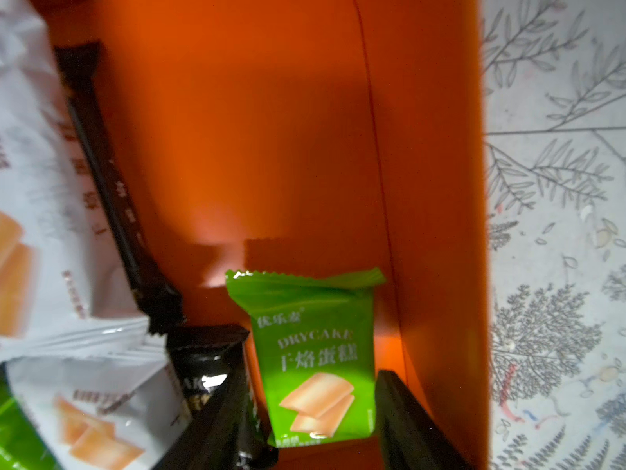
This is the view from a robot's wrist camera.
What depth would a depth sensor at the camera report for the surface at 256,378 (inches)?
4.3 inches.

Looking at this photo, would you say the surface at 520,255 is nearer to the camera than the surface at 138,261?
No.

How far from the camera would you say the surface at 553,187 is (inches)?
4.0 inches.

